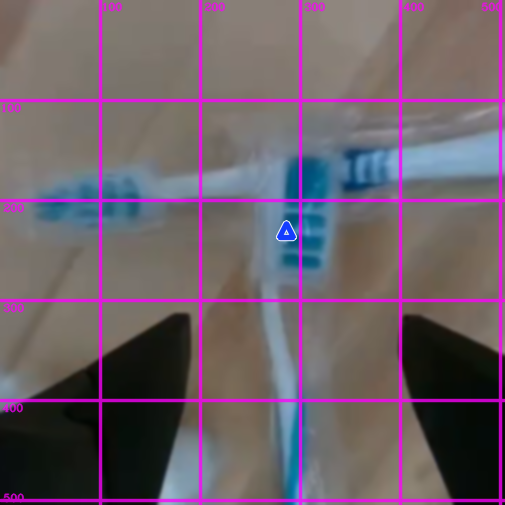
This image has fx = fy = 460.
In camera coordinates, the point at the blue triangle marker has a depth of 0.119 m.
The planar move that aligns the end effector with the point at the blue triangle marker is 0.002 m to the left and 0.020 m up.
